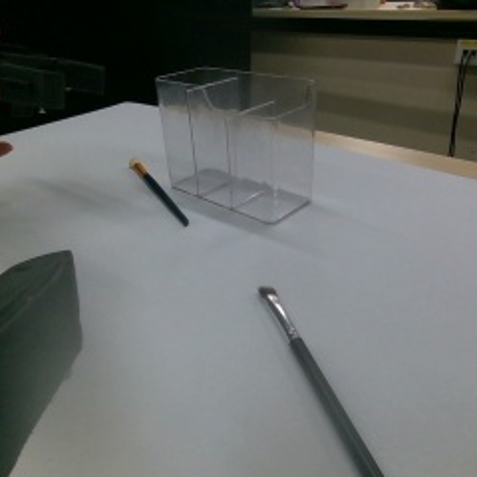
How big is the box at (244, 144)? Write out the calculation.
Physical span ≈ 12.9 cm
Opposite edges: (165, 142), (312, 147)
Span in pixels = √((312 − 165)² + (147 − 142)²) = 147 px
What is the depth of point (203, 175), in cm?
36.7
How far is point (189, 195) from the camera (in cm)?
39.3
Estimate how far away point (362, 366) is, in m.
0.211
